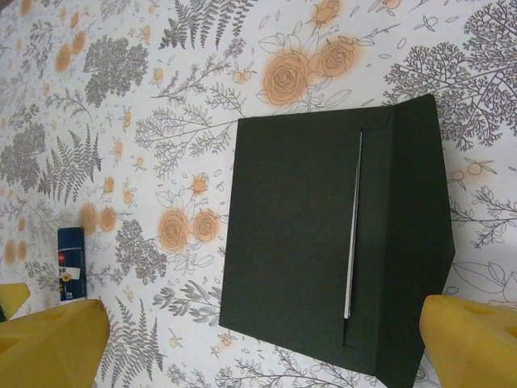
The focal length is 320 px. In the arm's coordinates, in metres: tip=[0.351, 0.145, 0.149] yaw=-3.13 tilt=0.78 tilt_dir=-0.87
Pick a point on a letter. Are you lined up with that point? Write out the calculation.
Letter: at (350, 279)
Going straight down, the gripper lands at: (371, 270)
Error right in the picture ≈ -0.013 m
Error up in the picture ≈ -0.006 m
Picture right, in the arm's axes = (cos(yaw), sin(yaw)) = (cos(-3.13), sin(-3.13)) = (-1.000, -0.012)
Picture up, in the arm's axes = (-sin(yaw), cos(yaw)) = (0.012, -1.000)
Move = error right · picture right + error up · picture up = -0.013 · (-1.000, -0.012) + (-0.006) · (0.012, -1.000) = (0.013, 0.006) m
Target = tip + move = (0.351, 0.145) + (0.013, 0.006) = (0.364, 0.151) m
Distance to move = √(0.013² + 0.006²) = 0.014 m
Lined up (within 0.02 m)? 0.014 < 0.02, so yes
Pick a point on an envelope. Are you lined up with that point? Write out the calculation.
Envelope: at (291, 242)
Going straight down, the gripper lands at: (371, 270)
Error right in the picture ≈ -0.057 m
Error up in the picture ≈ 0.018 m
Picture right, in the arm's axes = (cos(yaw), sin(yaw)) = (cos(-3.13), sin(-3.13)) = (-1.000, -0.012)
Picture up, in the arm's axes = (-sin(yaw), cos(yaw)) = (0.012, -1.000)
Move = error right · picture right + error up · picture up = -0.057 · (-1.000, -0.012) + 0.018 · (0.012, -1.000) = (0.057, -0.017) m
Target = tip + move = (0.351, 0.145) + (0.057, -0.017) = (0.408, 0.128) m
Distance to move = √(0.057² + (-0.017)²) = 0.059 m
Lined up (within 0.02 m)? 0.059 ≥ 0.02, so no
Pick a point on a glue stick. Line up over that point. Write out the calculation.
Glue stick: at (71, 263)
Going straight down, the gripper lands at: (371, 270)
Error right in the picture ≈ -0.330 m
Error up in the picture ≈ -0.005 m, ignoring height (the point only appears above the landing spot because of the viewpoint)
Picture right, in the arm's axes = (cos(yaw), sin(yaw)) = (cos(-3.13), sin(-3.13)) = (-1.000, -0.012)
Picture up, in the arm's axes = (-sin(yaw), cos(yaw)) = (0.012, -1.000)
Move = error right · picture right + error up · picture up = -0.330 · (-1.000, -0.012) + (-0.005) · (0.012, -1.000) = (0.330, 0.009) m
Target = tip + move = (0.351, 0.145) + (0.330, 0.009) = (0.681, 0.154) m
Distance to move = √(0.330² + 0.009²) = 0.330 m
Lined up before the move (within 0.02 m)? 0.330 ≥ 0.02, so no
